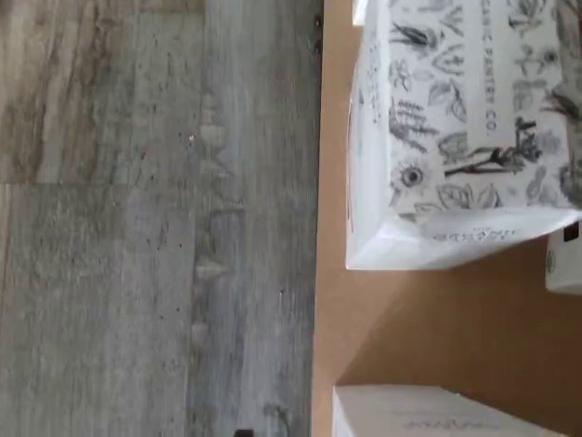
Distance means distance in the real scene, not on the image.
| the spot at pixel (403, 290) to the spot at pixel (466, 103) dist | 190 millimetres |
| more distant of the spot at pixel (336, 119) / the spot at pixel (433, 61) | the spot at pixel (336, 119) |
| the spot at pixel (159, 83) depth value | 448 millimetres |
